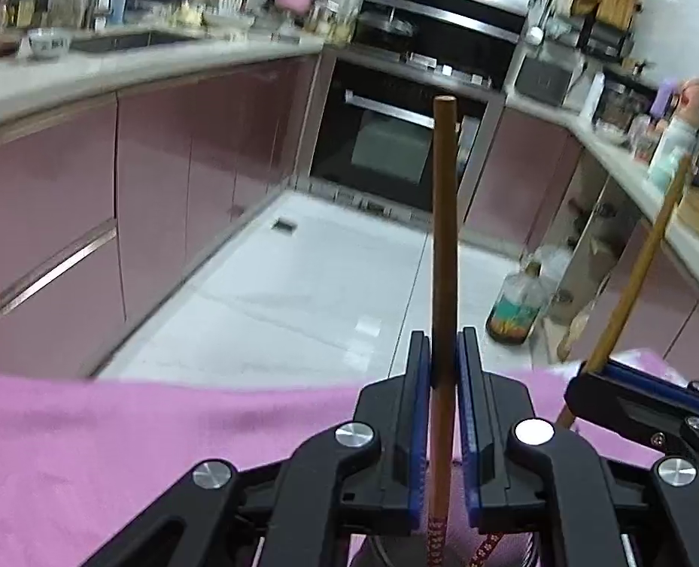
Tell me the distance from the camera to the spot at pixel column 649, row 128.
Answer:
approximately 1.3m
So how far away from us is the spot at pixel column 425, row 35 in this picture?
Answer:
approximately 2.0m
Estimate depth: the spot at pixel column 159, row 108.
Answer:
approximately 1.0m
